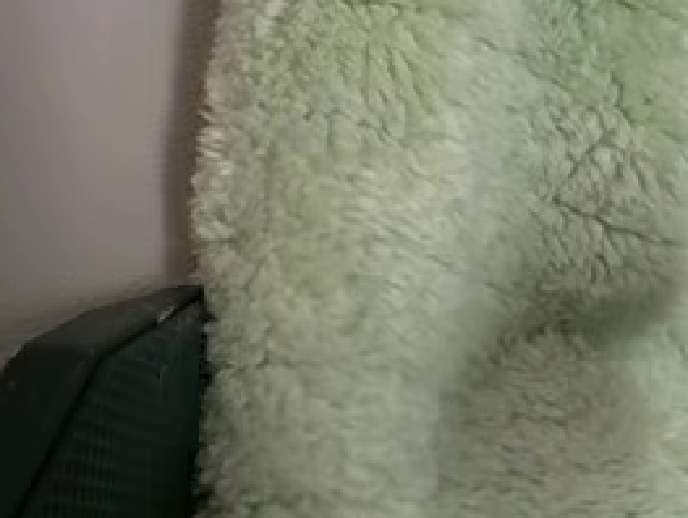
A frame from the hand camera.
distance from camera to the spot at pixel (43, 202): 9.4 cm
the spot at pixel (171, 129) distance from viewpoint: 10.8 cm
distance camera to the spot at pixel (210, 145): 9.8 cm
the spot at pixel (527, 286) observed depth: 11.0 cm
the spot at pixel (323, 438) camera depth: 8.7 cm
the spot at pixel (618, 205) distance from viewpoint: 11.3 cm
